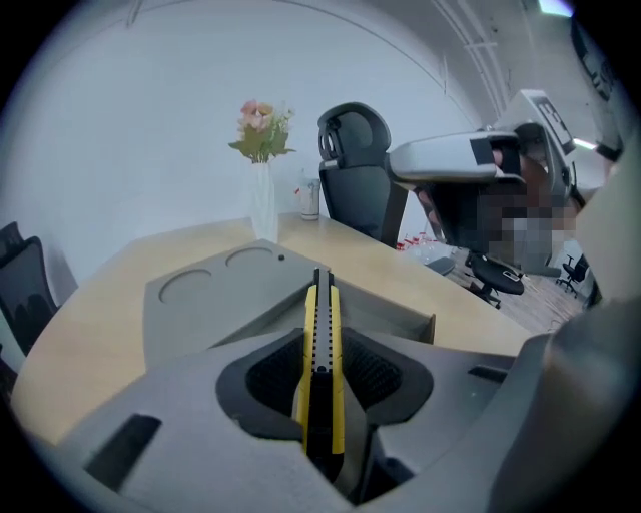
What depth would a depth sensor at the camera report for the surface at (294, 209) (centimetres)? 82.2 cm
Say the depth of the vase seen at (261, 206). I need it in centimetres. 33.9 cm
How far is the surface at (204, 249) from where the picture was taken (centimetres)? 38.0 cm
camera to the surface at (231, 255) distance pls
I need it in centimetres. 25.5 cm
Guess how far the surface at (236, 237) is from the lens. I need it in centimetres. 46.3 cm
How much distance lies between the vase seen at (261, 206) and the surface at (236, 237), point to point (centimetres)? 19.4 cm
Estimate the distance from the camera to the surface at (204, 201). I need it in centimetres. 61.4 cm
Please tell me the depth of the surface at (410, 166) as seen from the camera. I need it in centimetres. 8.3 cm
